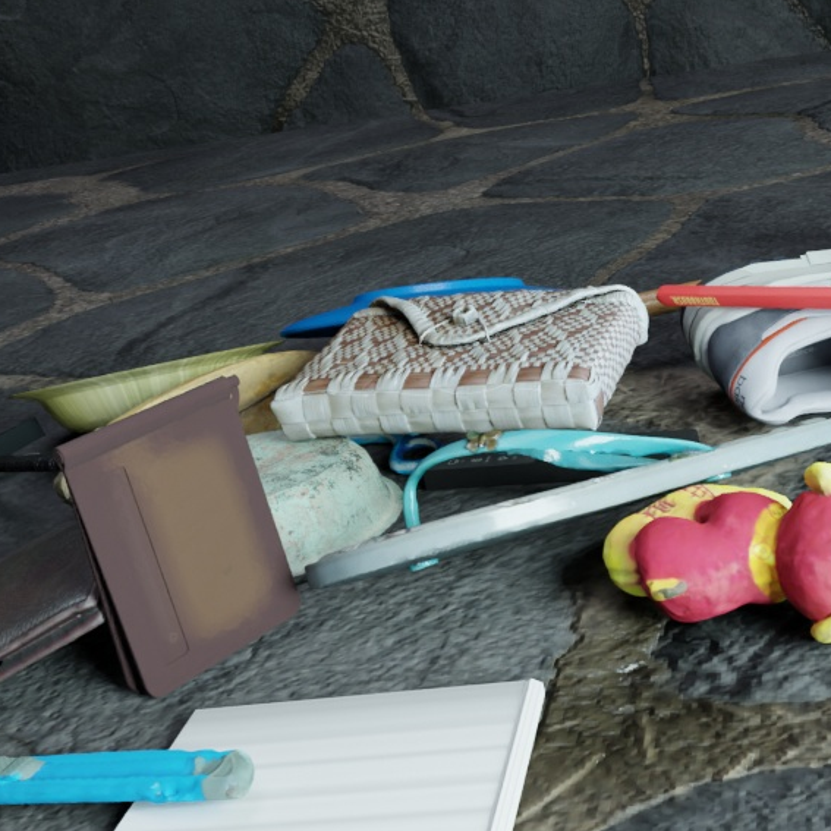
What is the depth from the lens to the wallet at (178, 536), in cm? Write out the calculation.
Edges: (144, 409), (219, 662)
True size across the line of sight ~ 11.4 cm
Apparent size = sqrt((219 - 144)**2 + (662 - 409)**2) = 264 px
Focal length ~ 1340 px
Distance from the camera = focal length * true size / apparent size = 1340 * 11.4 / 264 = 57.9 cm
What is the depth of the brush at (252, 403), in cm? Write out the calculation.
Edges: (58, 491), (313, 352)
True size across the line of sight ~ 17.8 cm
Apparent size = sqrt((313 - 58)**2 + (491 - 352)**2) = 290 px
Distance from the camera = focal length * true size / apparent size = 1340 * 17.8 / 290 = 82.2 cm
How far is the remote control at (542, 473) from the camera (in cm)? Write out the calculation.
Edges: (423, 489), (698, 433)
True size across the line of sight ~ 15.3 cm
Apparent size = sqrt((698 - 423)**2 + (489 - 433)**2) = 281 px
Distance from the camera = focal length * true size / apparent size = 1340 * 15.3 / 281 = 73.0 cm
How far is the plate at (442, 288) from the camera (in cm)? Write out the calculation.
Edges: (281, 333), (515, 277)
True size across the line of sight ~ 17.0 cm
Apparent size = sqrt((515 - 281)**2 + (333 - 277)**2) = 241 px
Distance from the camera = focal length * true size / apparent size = 1340 * 17.0 / 241 = 94.5 cm
